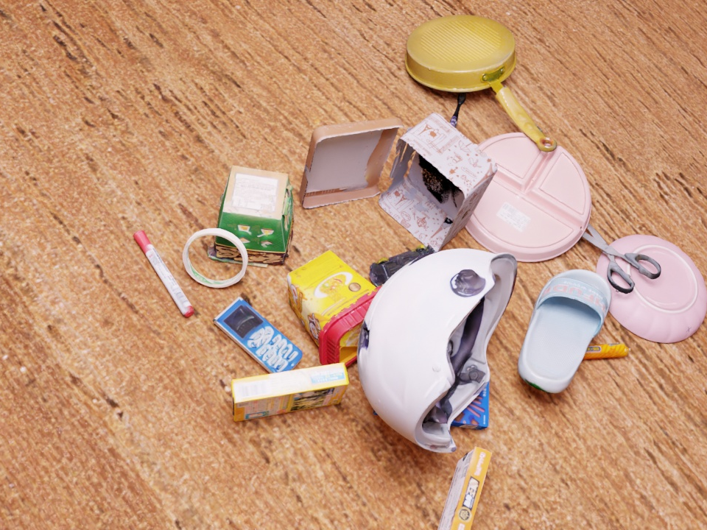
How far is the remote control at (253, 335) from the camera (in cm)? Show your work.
Edges: (225, 308), (292, 368)
Real size across the line of sight: about 12.1 cm
Size in pixels = sqrt((292 - 225)^2 + (368 - 308)^2) = 90 px
Focal length: about 680 px
Distance = focal length * real size / size in pixels = 680 * 12.1 / 90 = 91.4 cm
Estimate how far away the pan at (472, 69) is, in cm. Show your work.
Edges: (406, 62), (556, 146)
Real size across the line of sight: about 29.6 cm
Size in pixels = sqrt((556 - 406)^2 + (146 - 62)^2) = 172 px
Distance = focal length * real size / size in pixels = 680 * 29.6 / 172 = 117.0 cm
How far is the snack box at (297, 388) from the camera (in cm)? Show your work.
Edges: (232, 400), (348, 379)
Real size across the line of sight: about 14.8 cm
Size in pixels = sqrt((348 - 232)^2 + (400 - 379)^2) = 118 px
Distance = focal length * real size / size in pixels = 680 * 14.8 / 118 = 85.3 cm
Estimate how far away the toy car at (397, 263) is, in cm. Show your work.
Edges: (370, 282), (428, 246)
Real size across the line of sight: about 10.1 cm
Size in pixels = sqrt((428 - 370)^2 + (282 - 246)^2) = 68 px
Distance = focal length * real size / size in pixels = 680 * 10.1 / 68 = 101.0 cm
